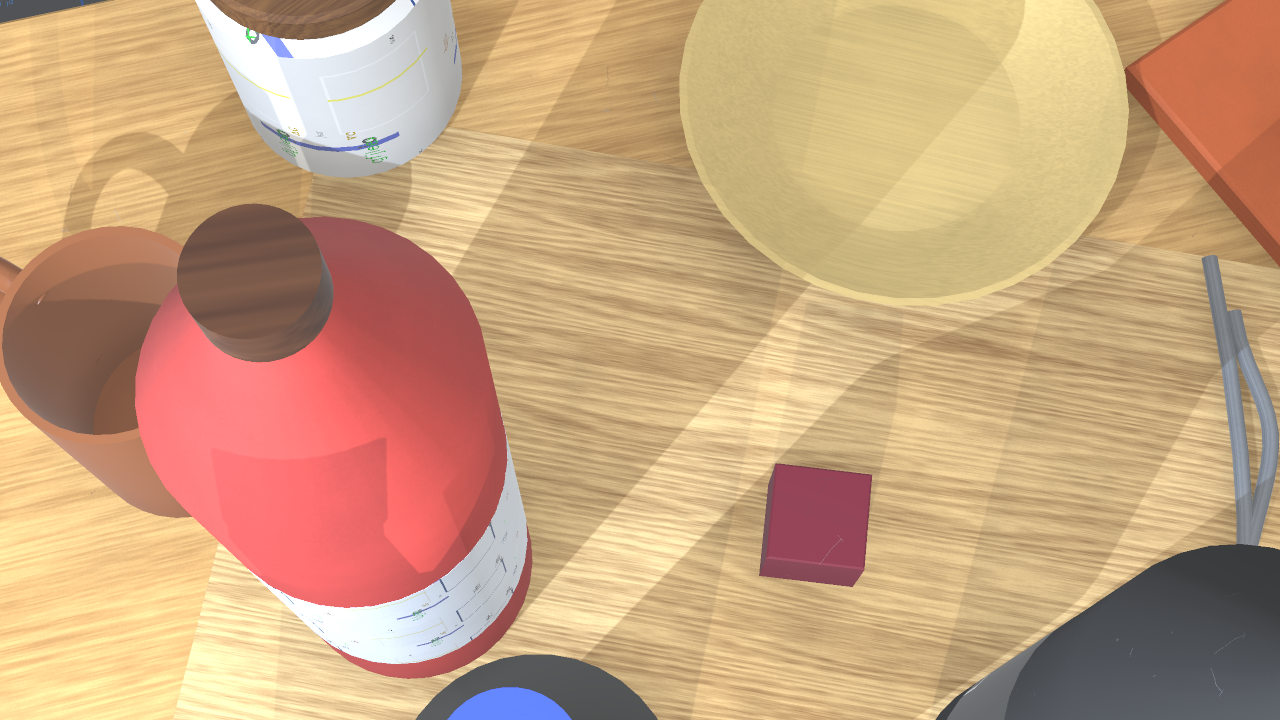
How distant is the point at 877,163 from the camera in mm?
711

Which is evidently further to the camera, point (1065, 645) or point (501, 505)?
point (501, 505)

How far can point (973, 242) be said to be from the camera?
695 mm

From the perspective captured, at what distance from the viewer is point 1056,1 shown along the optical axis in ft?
2.352

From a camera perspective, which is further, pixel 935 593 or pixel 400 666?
pixel 935 593

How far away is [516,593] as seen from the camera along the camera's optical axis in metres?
0.631

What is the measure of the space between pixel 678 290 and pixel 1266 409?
9.06 inches

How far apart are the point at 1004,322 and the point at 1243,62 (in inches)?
5.75

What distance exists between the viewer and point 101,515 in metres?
0.670

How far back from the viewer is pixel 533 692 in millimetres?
353

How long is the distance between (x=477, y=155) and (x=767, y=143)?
0.383 ft

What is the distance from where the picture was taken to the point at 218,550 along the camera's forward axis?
0.665 metres

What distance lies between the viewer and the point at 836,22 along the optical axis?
730mm

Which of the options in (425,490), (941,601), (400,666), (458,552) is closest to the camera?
(425,490)

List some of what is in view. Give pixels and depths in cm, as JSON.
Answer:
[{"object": "bottle", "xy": [340, 434], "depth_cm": 40.5}]

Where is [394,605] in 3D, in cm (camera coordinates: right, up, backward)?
(-7.1, -7.1, -51.0)

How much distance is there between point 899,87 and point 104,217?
1.060 feet

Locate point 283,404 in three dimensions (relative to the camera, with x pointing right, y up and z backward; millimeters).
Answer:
(-79, -10, -394)
